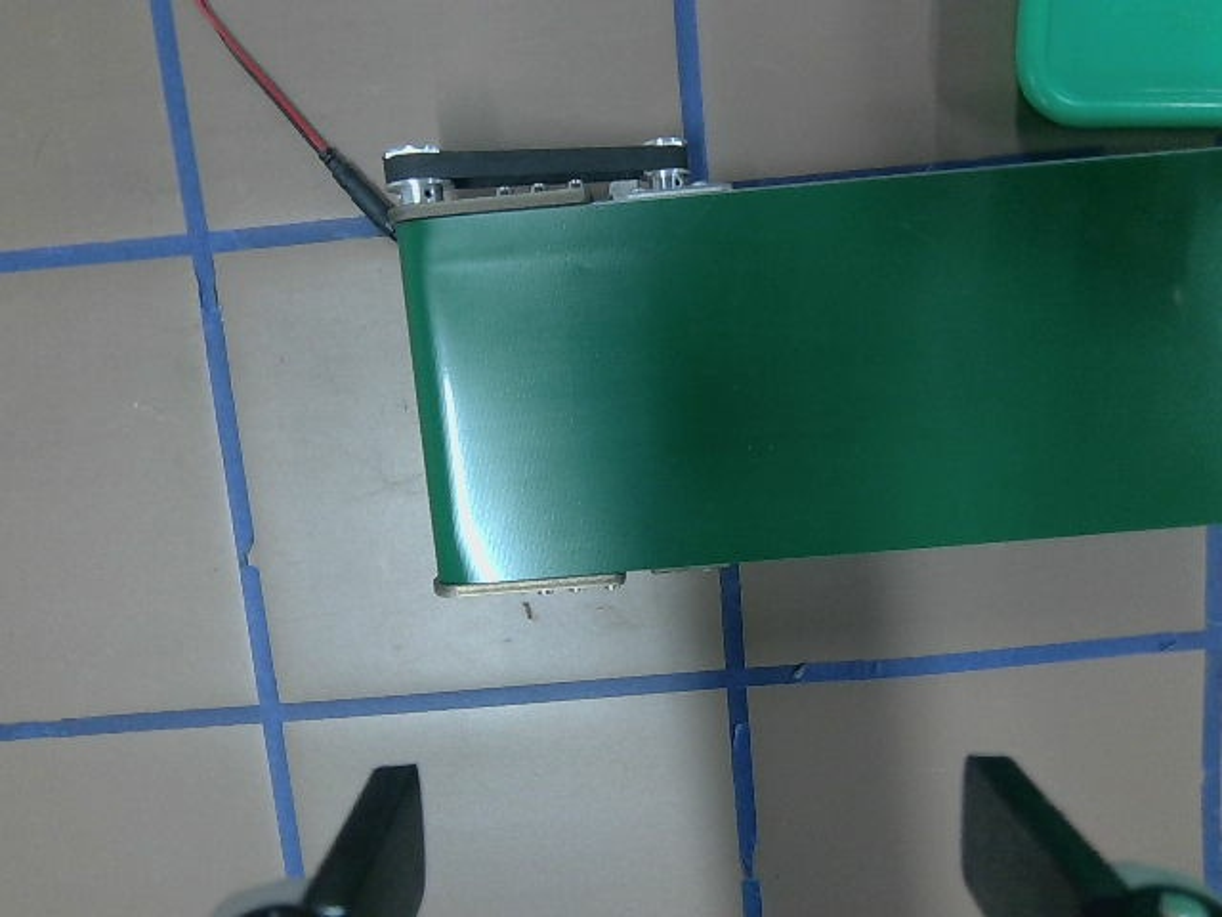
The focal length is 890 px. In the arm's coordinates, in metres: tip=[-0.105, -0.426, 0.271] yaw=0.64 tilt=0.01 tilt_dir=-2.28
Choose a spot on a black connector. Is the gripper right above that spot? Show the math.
Black connector: at (367, 195)
Spot straight below the gripper: (656, 543)
Offset right in the picture ≈ -0.130 m
Offset up in the picture ≈ 0.153 m
Picture right, in the arm's axes = (cos(yaw), sin(yaw)) = (cos(0.64), sin(0.64)) = (0.802, 0.597)
Picture up, in the arm's axes = (-sin(yaw), cos(yaw)) = (-0.597, 0.802)
Move = offset right × picture right + offset up × picture up = -0.130 × (0.802, 0.597) + 0.153 × (-0.597, 0.802) = (-0.196, 0.045) m
Goal = tip + move = (-0.105, -0.426) + (-0.196, 0.045) = (-0.301, -0.381) m
Length of the move = √((-0.196)² + 0.045²) = 0.201 m
Lined up (within 0.02 m)? 0.201 ≥ 0.02, so no
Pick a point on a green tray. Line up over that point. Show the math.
Green tray: at (1100, 62)
Spot straight below the gripper: (656, 543)
Offset right in the picture ≈ 0.205 m
Offset up in the picture ≈ 0.205 m
Picture right, in the arm's axes = (cos(yaw), sin(yaw)) = (cos(0.64), sin(0.64)) = (0.802, 0.597)
Picture up, in the arm's axes = (-sin(yaw), cos(yaw)) = (-0.597, 0.802)
Move = offset right × picture right + offset up × picture up = 0.205 × (0.802, 0.597) + 0.205 × (-0.597, 0.802) = (0.042, 0.287) m
Goal = tip + move = (-0.105, -0.426) + (0.042, 0.287) = (-0.063, -0.139) m
Length of the move = √(0.042² + 0.287²) = 0.290 m
Lined up before moving (within 0.02 m)? 0.290 ≥ 0.02, so no
